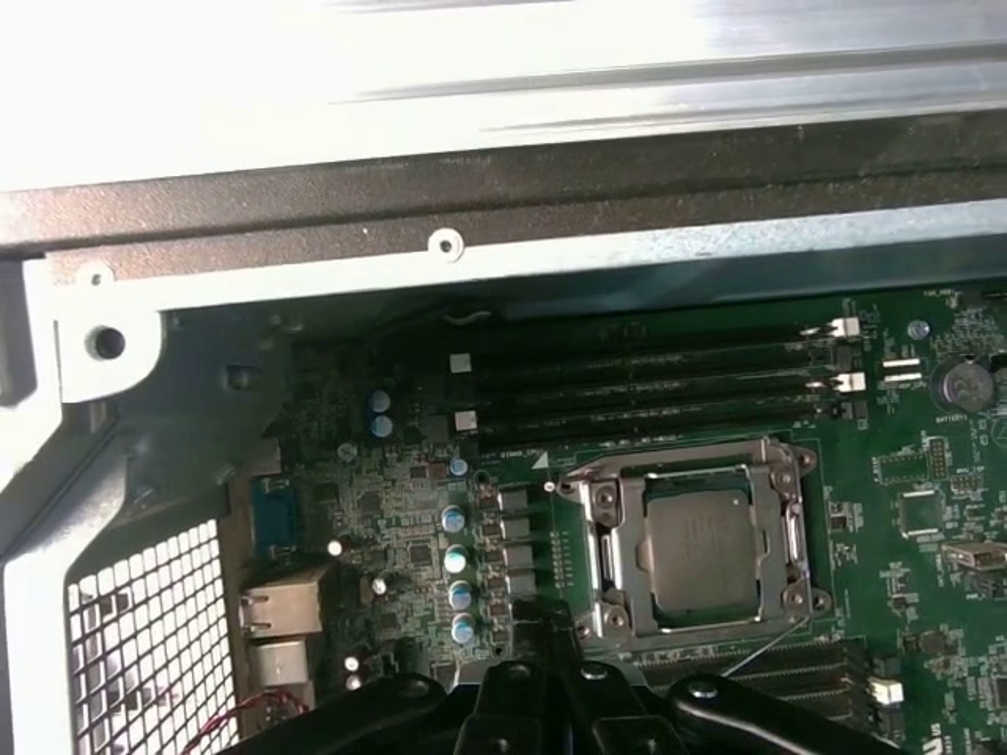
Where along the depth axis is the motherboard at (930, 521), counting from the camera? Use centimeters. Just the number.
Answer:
24.4
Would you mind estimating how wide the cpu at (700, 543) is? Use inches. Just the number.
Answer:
1.7
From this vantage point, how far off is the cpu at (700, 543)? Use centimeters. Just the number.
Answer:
23.2
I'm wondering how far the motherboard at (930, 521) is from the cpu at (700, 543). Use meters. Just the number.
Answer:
0.097
